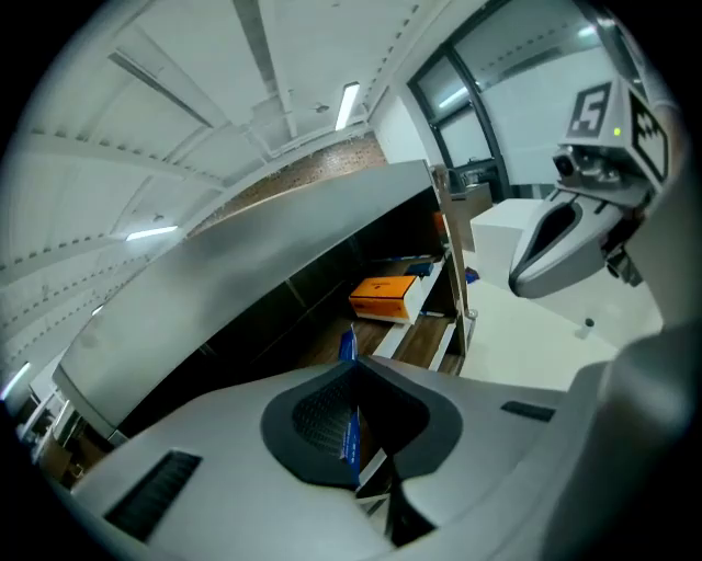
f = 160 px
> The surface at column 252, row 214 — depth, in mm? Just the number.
130
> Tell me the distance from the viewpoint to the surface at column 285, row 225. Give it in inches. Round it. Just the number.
6
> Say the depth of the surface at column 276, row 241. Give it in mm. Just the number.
146
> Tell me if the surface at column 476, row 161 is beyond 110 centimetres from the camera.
Yep.
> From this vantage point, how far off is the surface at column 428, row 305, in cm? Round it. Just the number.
71
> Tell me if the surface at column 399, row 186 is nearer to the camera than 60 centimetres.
Yep.
